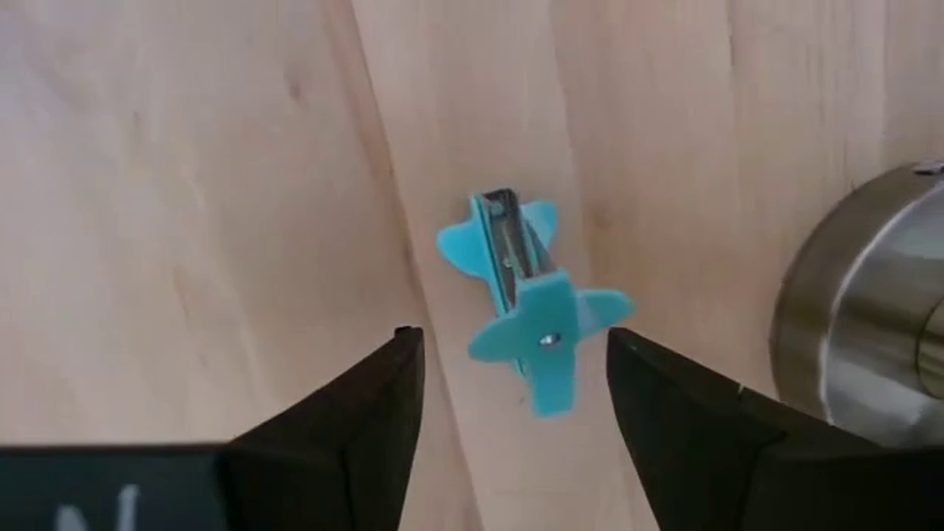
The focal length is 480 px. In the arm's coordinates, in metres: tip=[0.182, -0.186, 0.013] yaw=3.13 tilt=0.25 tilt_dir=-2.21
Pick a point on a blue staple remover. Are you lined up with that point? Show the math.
Blue staple remover: at (527, 301)
Going straight down, the gripper lands at: (520, 353)
Gap right in the picture ≈ -0.004 m
Gap up in the picture ≈ 0.016 m
Picture right, in the arm's axes = (cos(yaw), sin(yaw)) = (cos(3.13), sin(3.13)) = (-1.000, 0.012)
Picture up, in the arm's axes = (-sin(yaw), cos(yaw)) = (-0.012, -1.000)
Move = gap right × picture right + gap up × picture up = -0.004 × (-1.000, 0.012) + 0.016 × (-0.012, -1.000) = (0.004, -0.016) m
New position = tip + move = (0.182, -0.186) + (0.004, -0.016) = (0.186, -0.202) m
Length of the move = √(0.004² + (-0.016)²) = 0.016 m
Lined up (within 0.02 m)? 0.016 < 0.02, so yes
